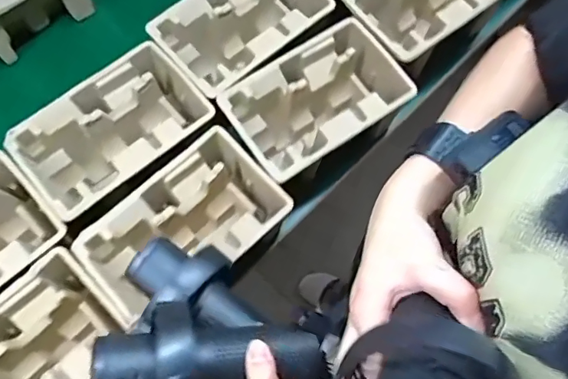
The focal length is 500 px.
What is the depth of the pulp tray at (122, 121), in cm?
64.9
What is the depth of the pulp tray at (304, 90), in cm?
67.4
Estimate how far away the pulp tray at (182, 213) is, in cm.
62.1
